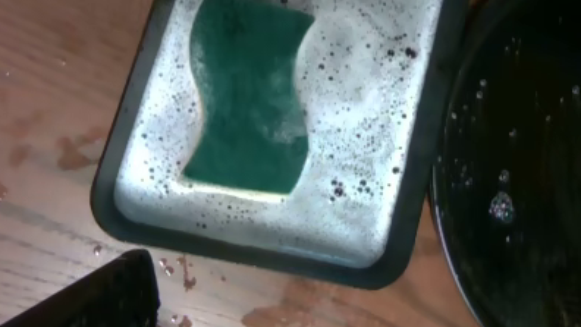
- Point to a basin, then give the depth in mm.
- x=443, y=65, 341 mm
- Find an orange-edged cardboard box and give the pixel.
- No orange-edged cardboard box visible.
